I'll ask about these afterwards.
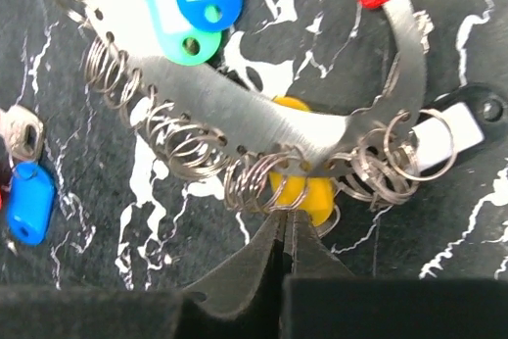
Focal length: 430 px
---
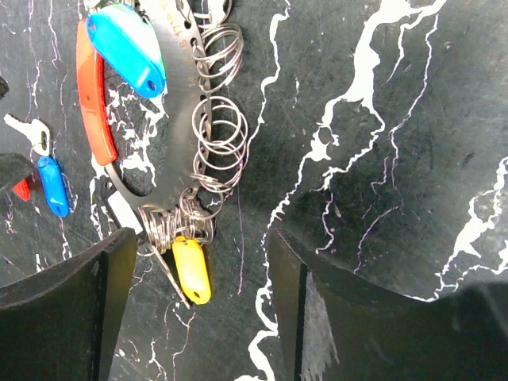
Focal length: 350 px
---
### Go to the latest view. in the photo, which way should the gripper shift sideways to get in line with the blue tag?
left

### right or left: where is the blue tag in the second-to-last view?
left

